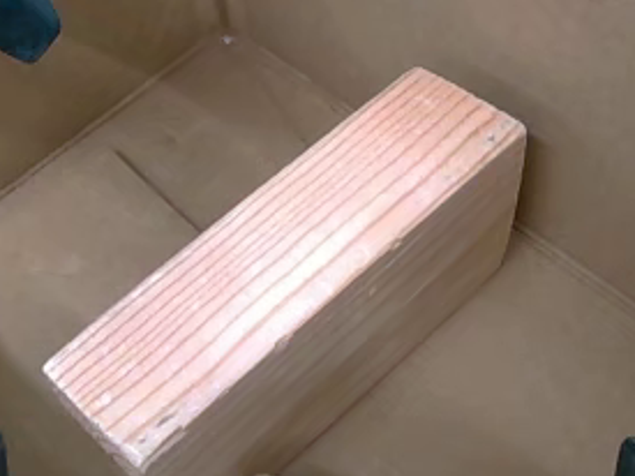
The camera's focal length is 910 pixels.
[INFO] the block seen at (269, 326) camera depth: 199 mm
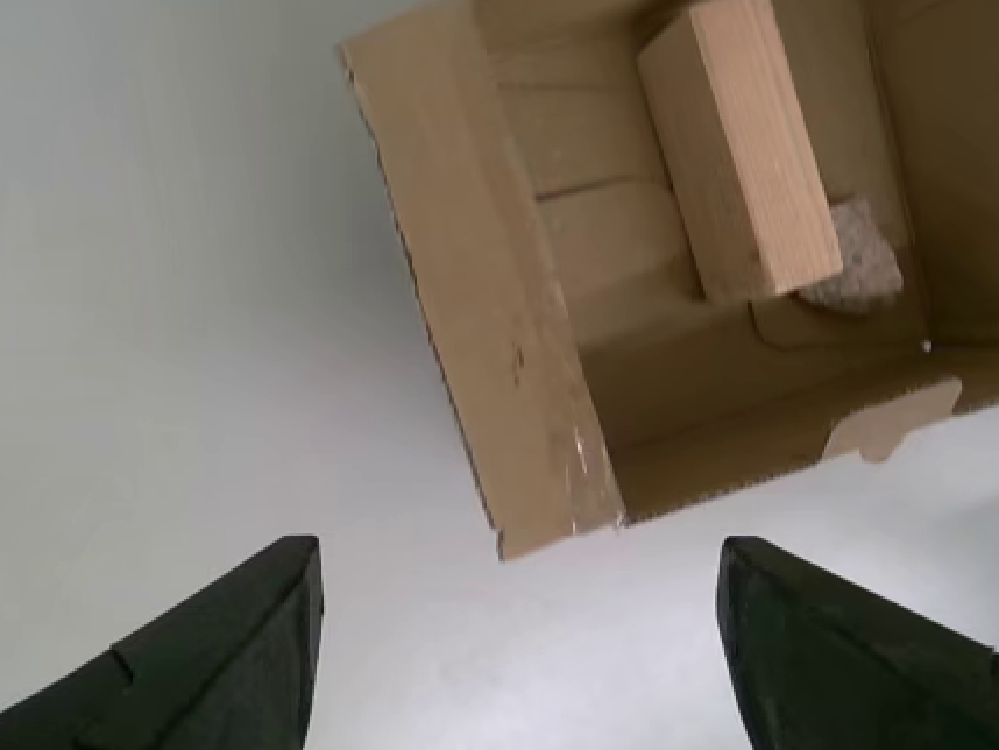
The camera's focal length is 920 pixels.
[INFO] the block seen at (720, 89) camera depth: 374 mm
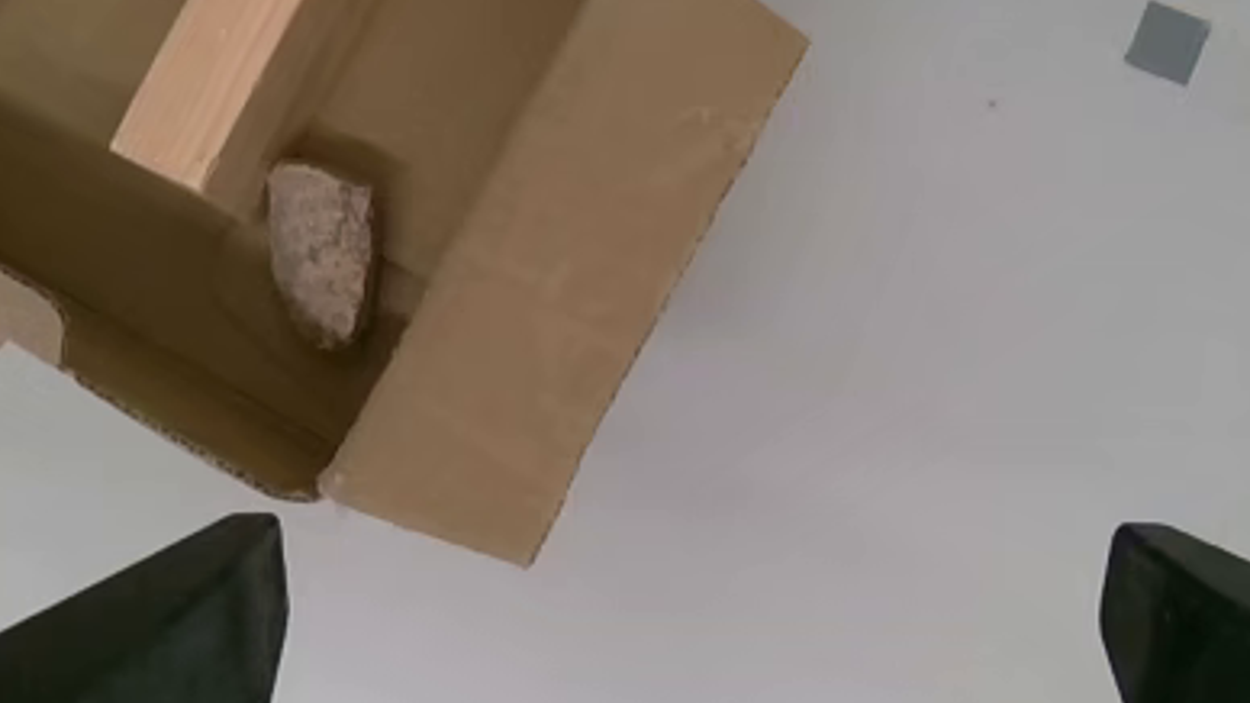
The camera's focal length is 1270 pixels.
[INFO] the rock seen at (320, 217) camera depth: 441 mm
